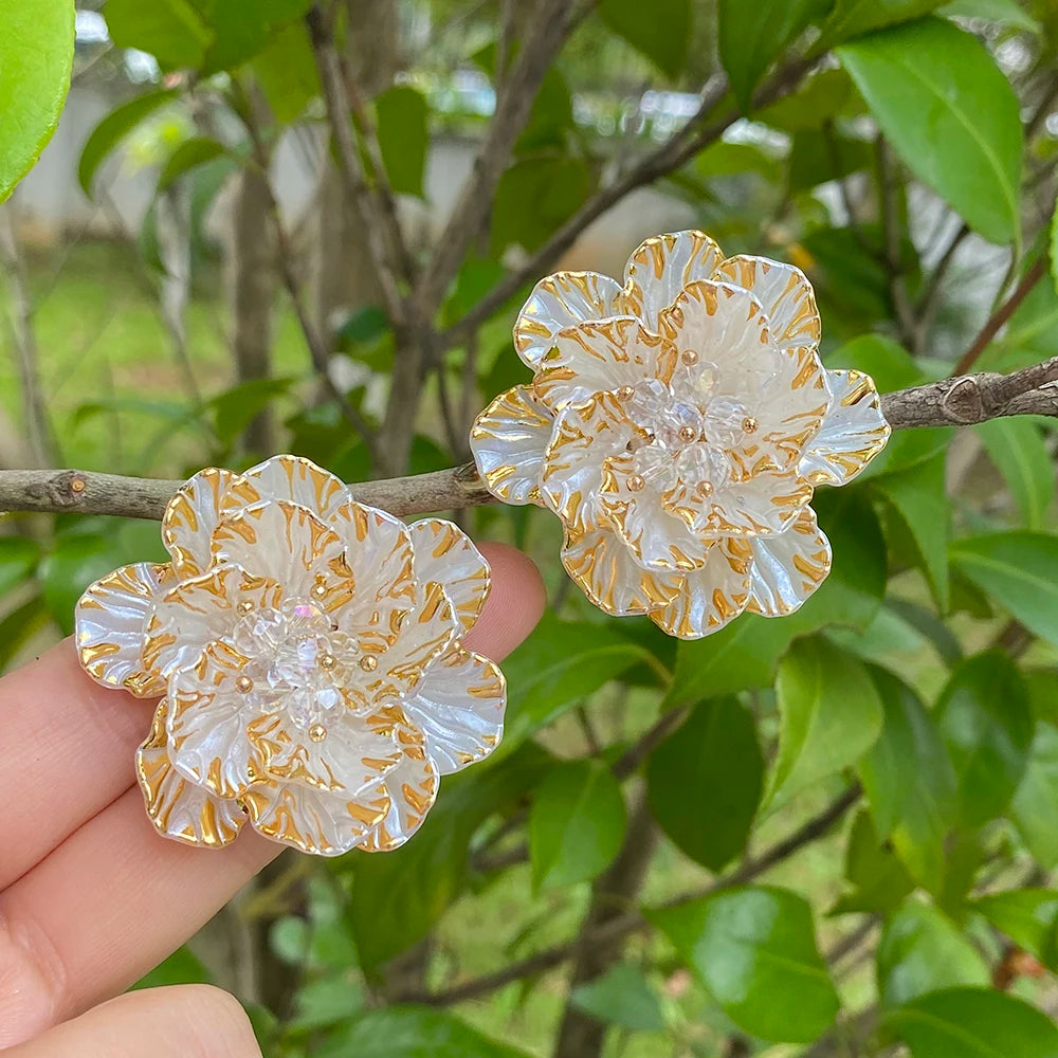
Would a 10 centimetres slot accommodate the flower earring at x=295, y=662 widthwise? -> yes
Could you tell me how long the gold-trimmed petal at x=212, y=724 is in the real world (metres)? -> It comes to about 0.018 metres.
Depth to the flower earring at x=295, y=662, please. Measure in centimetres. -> 19.0 centimetres from the camera.
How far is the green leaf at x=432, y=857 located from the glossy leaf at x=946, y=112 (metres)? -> I get 0.149 metres.
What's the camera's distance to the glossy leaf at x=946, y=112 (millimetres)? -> I'd estimate 214 millimetres.
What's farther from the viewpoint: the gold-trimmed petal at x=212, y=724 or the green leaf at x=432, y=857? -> The green leaf is more distant.
